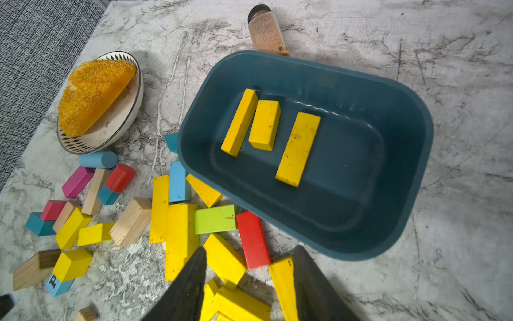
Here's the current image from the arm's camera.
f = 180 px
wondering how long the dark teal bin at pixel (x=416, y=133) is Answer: 246 millimeters
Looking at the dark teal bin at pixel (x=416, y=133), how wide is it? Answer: 163 millimeters
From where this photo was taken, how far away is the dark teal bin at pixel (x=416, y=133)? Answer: 161 millimeters
